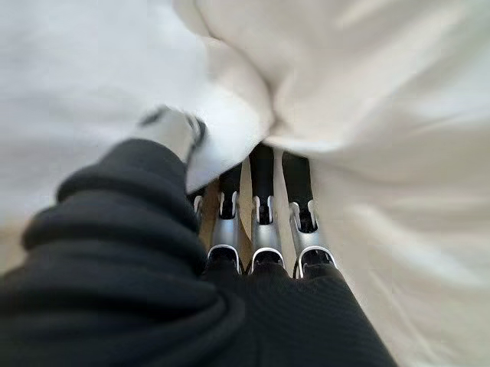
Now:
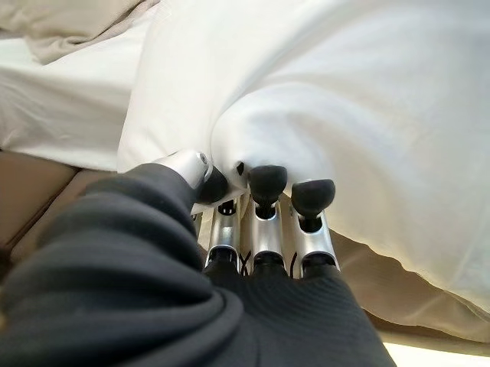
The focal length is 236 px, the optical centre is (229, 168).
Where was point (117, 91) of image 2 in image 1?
out of view
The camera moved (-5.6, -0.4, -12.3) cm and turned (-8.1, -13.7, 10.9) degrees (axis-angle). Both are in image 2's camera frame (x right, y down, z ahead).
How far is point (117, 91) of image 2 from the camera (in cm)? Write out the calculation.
In image 1: out of view, so can't triangulate
Estimated depth ≈ 35.5 cm
